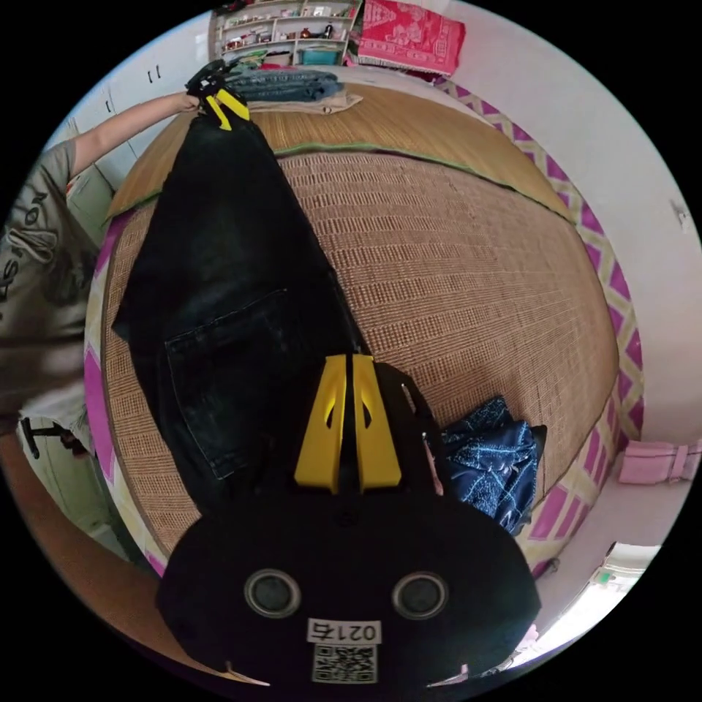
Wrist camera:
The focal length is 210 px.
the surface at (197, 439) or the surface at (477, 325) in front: surface at (197, 439)
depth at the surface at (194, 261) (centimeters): 25.7
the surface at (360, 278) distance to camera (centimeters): 31.3
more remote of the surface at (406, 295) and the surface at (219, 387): surface at (406, 295)
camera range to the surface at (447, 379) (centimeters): 32.1
